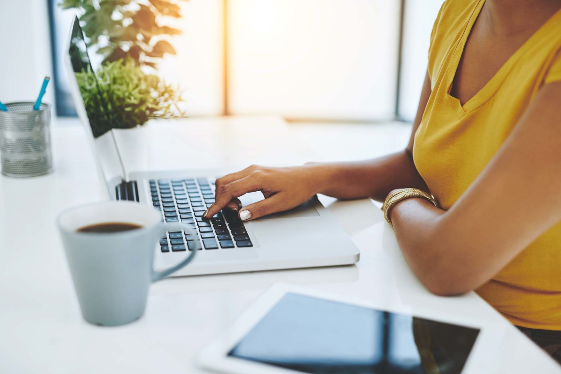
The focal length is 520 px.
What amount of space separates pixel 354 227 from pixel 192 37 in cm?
296

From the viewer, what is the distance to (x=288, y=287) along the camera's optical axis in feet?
2.00

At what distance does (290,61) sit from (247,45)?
324 mm

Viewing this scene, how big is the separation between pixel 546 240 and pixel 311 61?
3123 mm

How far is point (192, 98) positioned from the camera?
359 centimetres

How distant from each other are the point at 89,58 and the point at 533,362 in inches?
37.3

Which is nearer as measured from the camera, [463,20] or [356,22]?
[463,20]

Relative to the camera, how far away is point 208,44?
3525 millimetres

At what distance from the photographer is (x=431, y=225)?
655mm

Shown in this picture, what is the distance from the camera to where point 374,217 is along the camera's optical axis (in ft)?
2.85

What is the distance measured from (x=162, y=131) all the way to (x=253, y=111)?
221 cm

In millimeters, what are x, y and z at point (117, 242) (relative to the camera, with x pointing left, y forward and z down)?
(151, 479, 51)

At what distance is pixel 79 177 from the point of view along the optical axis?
111 centimetres

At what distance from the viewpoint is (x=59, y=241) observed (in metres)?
0.77

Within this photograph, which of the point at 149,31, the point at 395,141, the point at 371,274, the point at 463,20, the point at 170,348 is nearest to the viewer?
the point at 170,348

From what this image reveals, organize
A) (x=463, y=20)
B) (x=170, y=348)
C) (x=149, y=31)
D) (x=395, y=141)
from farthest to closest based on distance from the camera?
1. (x=395, y=141)
2. (x=149, y=31)
3. (x=463, y=20)
4. (x=170, y=348)

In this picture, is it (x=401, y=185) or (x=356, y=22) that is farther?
(x=356, y=22)

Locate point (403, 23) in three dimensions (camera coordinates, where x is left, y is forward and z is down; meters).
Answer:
(-0.88, 3.71, -1.17)

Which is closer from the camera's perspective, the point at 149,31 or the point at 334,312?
the point at 334,312

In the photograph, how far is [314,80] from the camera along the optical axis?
3.73m

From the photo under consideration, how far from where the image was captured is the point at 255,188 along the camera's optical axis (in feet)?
2.74

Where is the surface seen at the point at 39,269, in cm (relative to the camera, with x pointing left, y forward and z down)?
(31, 67, 11)

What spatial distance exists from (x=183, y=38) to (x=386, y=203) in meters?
2.99
